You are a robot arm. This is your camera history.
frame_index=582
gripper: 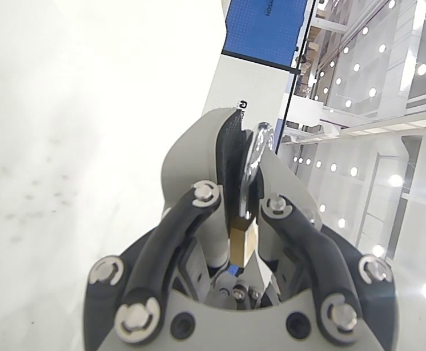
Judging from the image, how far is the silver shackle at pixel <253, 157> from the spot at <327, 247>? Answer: ~0.05 m.
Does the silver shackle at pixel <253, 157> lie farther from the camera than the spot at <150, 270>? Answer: Yes.
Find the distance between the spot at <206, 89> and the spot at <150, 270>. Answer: ~0.61 m.
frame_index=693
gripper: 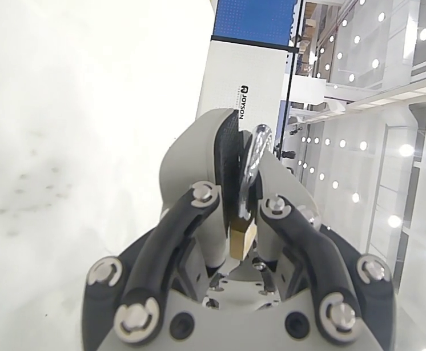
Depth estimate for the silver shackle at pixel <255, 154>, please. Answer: ~0.12 m.
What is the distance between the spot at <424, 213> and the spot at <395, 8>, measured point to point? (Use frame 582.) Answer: ~3.79 m.
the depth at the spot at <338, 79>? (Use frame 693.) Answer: ~5.75 m.
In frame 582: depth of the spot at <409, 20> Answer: ~4.00 m.
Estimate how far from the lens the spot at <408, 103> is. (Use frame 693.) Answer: ~4.47 m.
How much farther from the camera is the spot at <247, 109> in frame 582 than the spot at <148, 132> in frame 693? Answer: 2.55 m.
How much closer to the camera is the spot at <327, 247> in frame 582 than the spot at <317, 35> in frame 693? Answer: 5.56 m.
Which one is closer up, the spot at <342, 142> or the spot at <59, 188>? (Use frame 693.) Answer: The spot at <59, 188>.
